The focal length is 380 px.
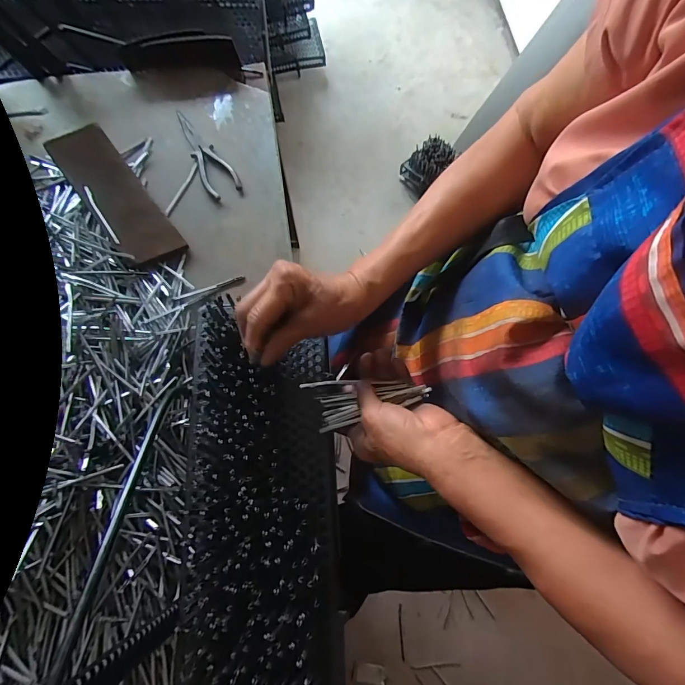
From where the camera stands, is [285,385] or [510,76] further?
[510,76]

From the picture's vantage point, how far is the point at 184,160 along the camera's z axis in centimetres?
58.5

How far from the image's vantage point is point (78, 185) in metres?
0.542

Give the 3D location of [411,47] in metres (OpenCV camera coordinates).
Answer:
(0.242, -1.041, 1.333)

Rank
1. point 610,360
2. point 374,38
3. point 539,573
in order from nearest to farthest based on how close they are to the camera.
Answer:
point 610,360 → point 539,573 → point 374,38

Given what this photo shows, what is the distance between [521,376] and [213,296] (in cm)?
40.6

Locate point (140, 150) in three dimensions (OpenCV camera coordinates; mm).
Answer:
(-316, -301, 592)

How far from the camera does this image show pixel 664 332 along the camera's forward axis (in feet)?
0.468

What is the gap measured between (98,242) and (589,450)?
2.009 ft

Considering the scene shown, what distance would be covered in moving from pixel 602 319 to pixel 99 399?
474mm

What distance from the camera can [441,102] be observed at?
1.249 metres

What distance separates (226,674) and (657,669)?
28.9 cm

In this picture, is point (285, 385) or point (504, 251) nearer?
point (504, 251)

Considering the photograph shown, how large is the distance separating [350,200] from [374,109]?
372 mm

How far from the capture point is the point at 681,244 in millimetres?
134

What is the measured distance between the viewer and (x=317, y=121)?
122.0cm

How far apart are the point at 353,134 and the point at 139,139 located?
79.7 centimetres

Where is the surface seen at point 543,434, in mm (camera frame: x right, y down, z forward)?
(138, 63, 259)

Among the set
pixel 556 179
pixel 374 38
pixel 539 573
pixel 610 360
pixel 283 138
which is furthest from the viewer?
pixel 374 38

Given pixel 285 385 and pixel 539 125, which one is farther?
pixel 285 385

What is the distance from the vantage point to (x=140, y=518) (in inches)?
15.91

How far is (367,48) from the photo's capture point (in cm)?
133.5

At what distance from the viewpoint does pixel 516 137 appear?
31.5 cm
